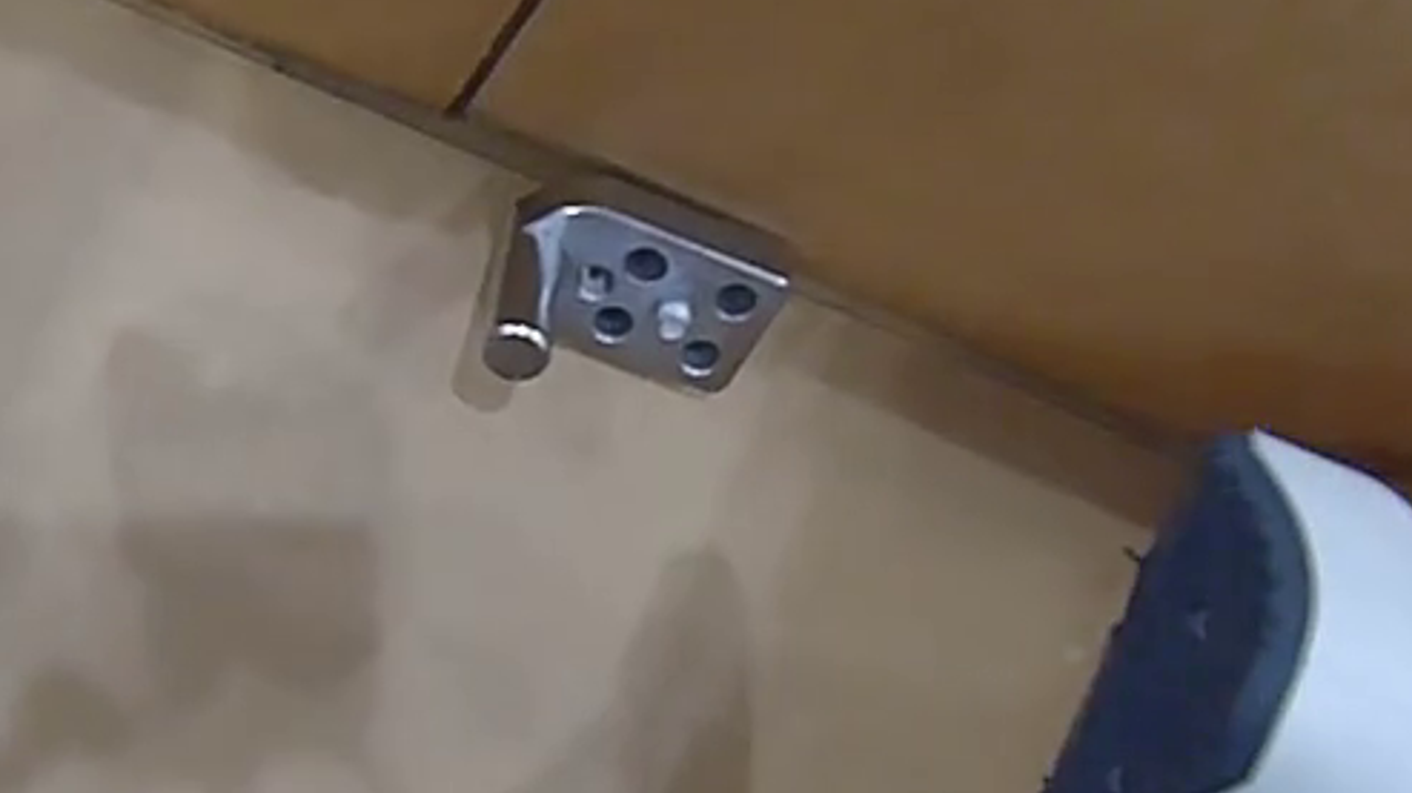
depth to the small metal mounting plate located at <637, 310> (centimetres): 21
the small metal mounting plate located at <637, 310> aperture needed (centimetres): 3
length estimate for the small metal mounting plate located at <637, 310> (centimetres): 5
